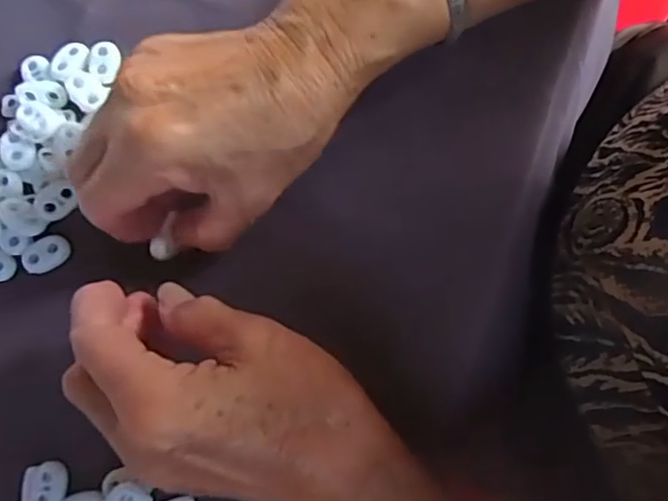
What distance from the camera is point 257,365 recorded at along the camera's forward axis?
23.1 centimetres

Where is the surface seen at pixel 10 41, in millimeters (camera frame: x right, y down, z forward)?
(-167, -113, 366)

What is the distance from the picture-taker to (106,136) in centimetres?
26.0

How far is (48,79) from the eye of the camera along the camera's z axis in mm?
348

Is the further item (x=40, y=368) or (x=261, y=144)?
(x=40, y=368)

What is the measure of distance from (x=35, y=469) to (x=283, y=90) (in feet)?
0.69

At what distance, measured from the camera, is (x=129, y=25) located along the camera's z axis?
1.152ft

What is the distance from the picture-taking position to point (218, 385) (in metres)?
0.23

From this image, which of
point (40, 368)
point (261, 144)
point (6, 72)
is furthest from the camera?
point (6, 72)

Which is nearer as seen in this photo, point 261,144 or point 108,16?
point 261,144

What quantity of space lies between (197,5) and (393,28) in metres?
0.14

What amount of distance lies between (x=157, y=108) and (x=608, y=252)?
215 mm

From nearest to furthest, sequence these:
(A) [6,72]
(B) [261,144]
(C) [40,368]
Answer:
(B) [261,144] → (C) [40,368] → (A) [6,72]

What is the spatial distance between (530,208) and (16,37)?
0.29 m

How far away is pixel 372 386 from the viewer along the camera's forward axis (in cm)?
29.3

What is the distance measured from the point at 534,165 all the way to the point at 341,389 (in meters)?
0.15

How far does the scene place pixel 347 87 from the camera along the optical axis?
265mm

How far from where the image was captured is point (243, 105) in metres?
0.25

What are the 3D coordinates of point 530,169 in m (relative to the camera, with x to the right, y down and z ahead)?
(0.103, -0.042, 0.301)

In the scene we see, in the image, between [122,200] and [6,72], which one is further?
[6,72]

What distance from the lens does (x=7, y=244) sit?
1.099 feet

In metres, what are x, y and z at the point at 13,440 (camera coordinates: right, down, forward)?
(-0.146, 0.090, 0.324)

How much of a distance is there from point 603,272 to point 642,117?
0.10 m
